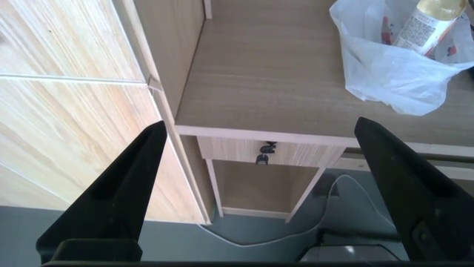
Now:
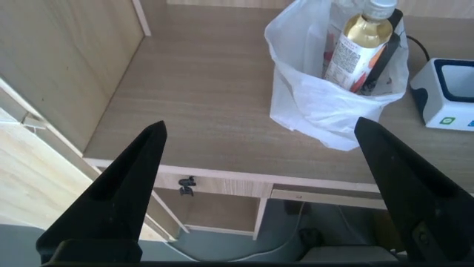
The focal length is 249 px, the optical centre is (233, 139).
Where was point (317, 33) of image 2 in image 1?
[375, 15]
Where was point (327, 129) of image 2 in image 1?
[406, 95]
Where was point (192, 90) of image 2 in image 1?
[263, 66]
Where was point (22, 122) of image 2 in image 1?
[148, 83]
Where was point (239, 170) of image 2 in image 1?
[323, 134]
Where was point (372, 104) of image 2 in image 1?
[451, 70]
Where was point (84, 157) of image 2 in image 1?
[175, 124]
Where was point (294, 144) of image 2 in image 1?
[368, 113]
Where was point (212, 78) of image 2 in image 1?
[279, 56]
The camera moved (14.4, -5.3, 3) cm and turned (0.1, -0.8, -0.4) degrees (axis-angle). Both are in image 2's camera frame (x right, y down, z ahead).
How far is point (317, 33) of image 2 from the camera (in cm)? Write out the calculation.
Match in image 1: (375, 15)
Lens distortion: small
Without the rotation = (375, 15) rotated by (-0.1, 0.8, 0.4) degrees = (380, 16)
Disparity in x = 380 − 317 = 63 px
Pixels from centre = 380 − 233 = 147 px
Depth = (focal length × move right − pixels from centre × move ahead) ÷ disparity = (249 × 14.4 − 147 × 3) ÷ 63 = (3585.6 − 441) ÷ 63 = 3144.6 ÷ 63 = 49.9 cm
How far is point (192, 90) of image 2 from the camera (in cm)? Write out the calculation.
Match in image 1: (263, 66)
Lens distortion: small
Without the rotation = (263, 66) rotated by (-0.1, 0.8, 0.4) degrees = (267, 67)
Disparity in x = 267 − 192 = 75 px
Pixels from centre = 267 − 233 = 34 px
Depth = (focal length × move right − pixels from centre × move ahead) ÷ disparity = (249 × 14.4 − 34 × 3) ÷ 75 = (3585.6 − 102) ÷ 75 = 3483.6 ÷ 75 = 46.4 cm
